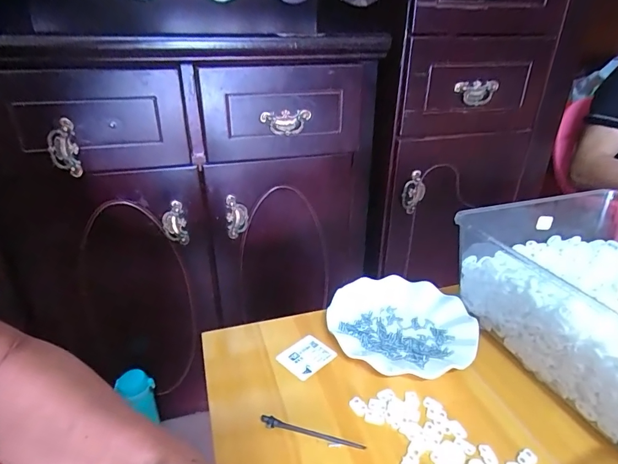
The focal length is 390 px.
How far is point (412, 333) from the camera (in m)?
0.50
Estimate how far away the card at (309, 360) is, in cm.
48.0
